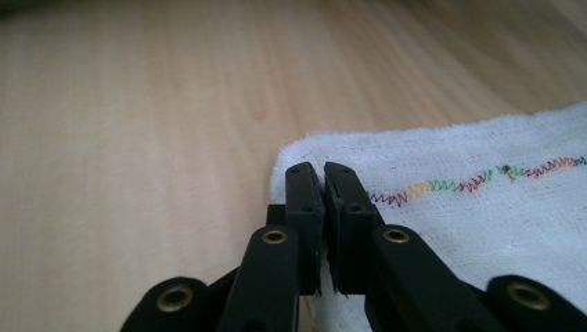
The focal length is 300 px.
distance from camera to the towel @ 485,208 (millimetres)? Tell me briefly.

Close to 103 millimeters.

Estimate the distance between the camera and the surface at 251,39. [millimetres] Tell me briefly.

Estimated at 157 millimeters.

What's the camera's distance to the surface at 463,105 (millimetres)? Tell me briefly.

Looks like 134 millimeters.

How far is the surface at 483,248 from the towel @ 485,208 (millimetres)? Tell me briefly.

About 15 millimeters, straight-line.

